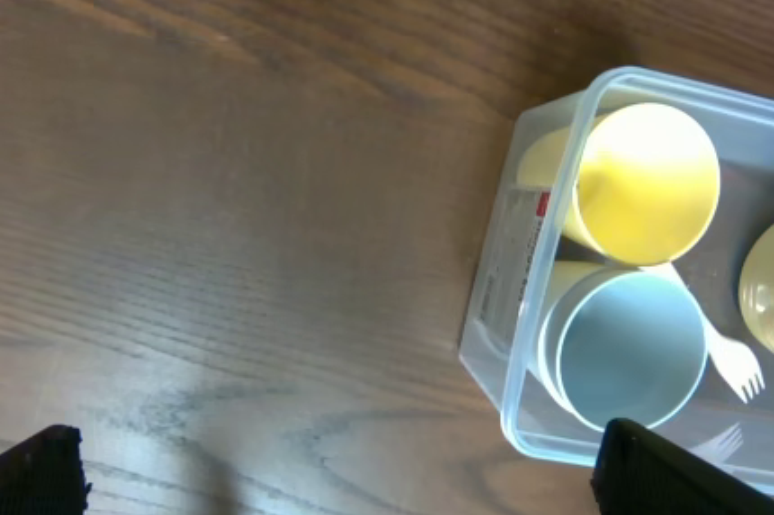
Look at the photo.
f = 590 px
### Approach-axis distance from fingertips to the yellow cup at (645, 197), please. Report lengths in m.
about 0.220m

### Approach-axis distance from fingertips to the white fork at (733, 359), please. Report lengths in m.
about 0.252m

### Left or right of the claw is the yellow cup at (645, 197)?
right

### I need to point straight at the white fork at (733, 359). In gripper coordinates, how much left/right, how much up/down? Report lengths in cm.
right: 27.8cm; down: 17.2cm

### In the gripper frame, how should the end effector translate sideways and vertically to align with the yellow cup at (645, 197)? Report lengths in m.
right: 0.170m; down: 0.041m

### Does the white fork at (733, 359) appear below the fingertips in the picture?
no

